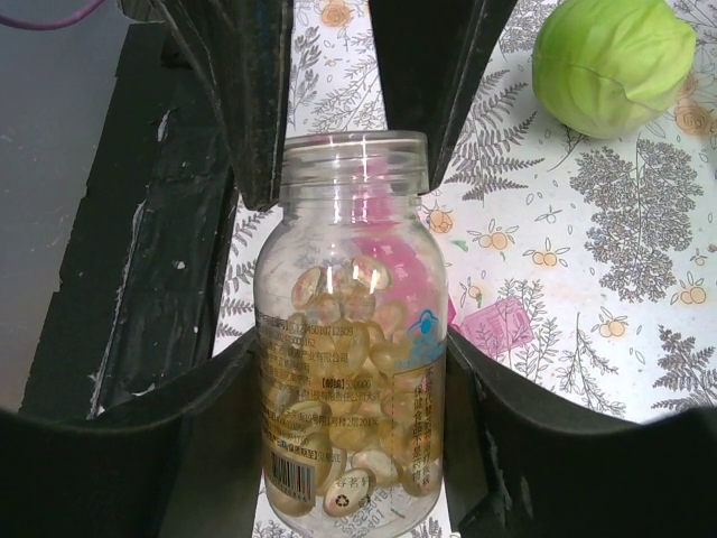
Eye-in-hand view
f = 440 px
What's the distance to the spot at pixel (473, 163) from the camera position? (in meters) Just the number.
0.335

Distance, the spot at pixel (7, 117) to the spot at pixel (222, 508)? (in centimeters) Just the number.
46.0

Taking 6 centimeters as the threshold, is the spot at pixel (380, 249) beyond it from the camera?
yep

